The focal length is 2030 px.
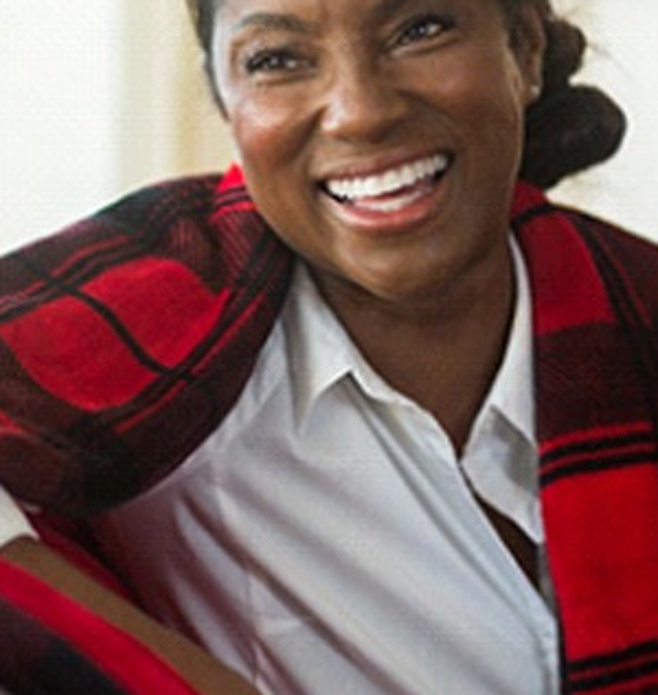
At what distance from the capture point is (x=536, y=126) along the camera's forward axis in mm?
1383

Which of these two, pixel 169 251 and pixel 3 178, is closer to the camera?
pixel 169 251

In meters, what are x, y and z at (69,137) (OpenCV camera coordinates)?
(-0.28, -0.23, 2.20)

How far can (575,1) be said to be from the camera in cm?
221

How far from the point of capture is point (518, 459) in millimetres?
1256

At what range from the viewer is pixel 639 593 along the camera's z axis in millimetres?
1179

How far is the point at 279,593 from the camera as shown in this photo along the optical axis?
121 centimetres

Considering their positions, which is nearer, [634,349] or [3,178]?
[634,349]

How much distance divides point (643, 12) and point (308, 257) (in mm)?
1127

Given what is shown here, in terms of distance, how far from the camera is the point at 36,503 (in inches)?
39.1

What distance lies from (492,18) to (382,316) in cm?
20

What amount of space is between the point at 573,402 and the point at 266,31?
0.28 meters

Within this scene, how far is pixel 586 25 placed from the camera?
86.9 inches

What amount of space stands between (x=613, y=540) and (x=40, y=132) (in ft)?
3.85

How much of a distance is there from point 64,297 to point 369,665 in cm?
28

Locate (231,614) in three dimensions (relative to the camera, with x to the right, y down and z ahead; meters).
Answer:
(-0.06, 0.16, 1.20)

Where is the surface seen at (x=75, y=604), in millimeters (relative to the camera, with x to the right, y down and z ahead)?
(-105, 106, 838)

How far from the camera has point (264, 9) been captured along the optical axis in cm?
117

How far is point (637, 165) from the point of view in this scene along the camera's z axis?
225 centimetres

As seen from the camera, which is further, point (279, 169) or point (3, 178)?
point (3, 178)

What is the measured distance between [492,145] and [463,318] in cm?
12
